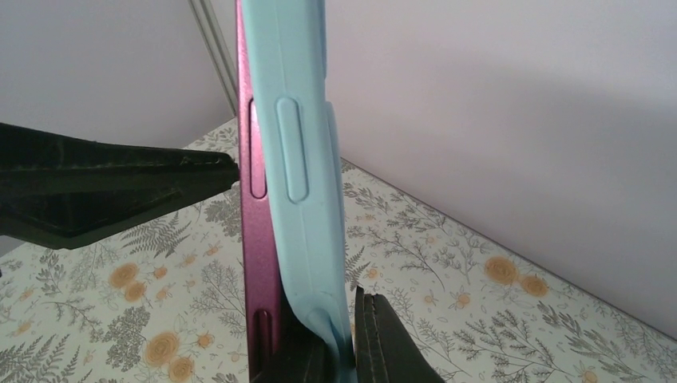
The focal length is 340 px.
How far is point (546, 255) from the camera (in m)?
0.422
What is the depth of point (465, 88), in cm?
35.5
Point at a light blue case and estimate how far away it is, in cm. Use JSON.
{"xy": [283, 21], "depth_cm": 5.2}
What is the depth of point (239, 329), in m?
0.422
